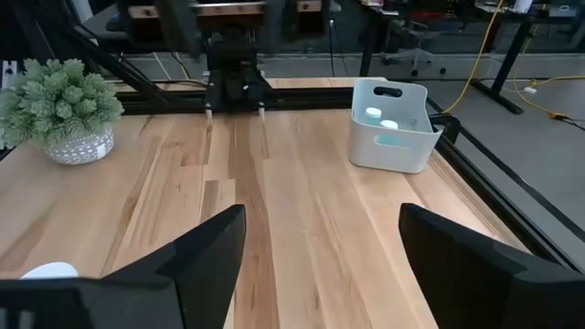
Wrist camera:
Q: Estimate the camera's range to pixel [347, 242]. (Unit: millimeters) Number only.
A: 368
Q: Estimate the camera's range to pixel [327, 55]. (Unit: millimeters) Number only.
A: 3384
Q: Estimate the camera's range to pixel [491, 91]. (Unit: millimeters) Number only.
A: 2947
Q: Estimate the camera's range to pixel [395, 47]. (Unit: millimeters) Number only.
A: 3347
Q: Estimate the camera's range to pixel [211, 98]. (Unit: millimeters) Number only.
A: 603
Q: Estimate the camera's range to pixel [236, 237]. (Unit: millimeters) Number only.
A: 93
